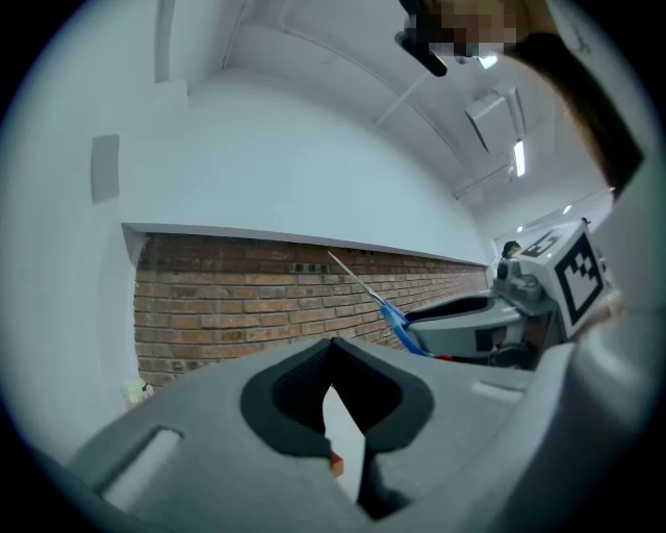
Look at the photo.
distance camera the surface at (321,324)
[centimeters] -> 73.7cm
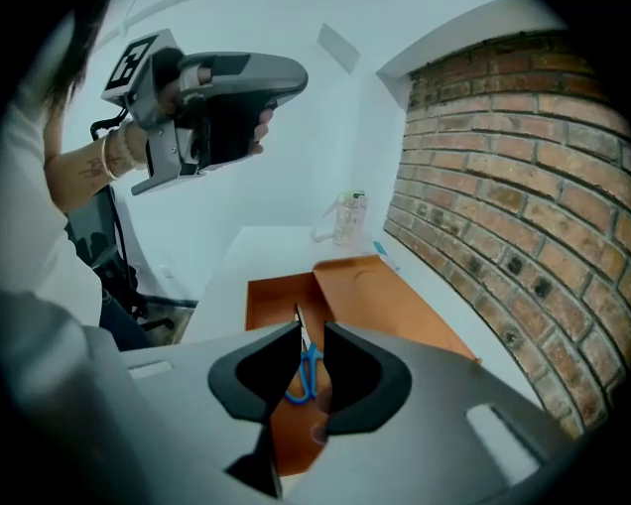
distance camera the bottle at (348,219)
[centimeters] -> 41.9cm
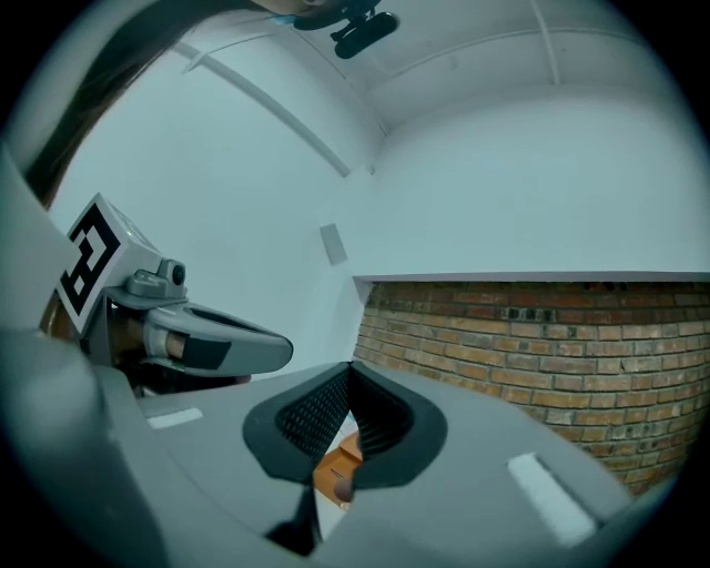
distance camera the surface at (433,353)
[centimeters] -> 63.5cm
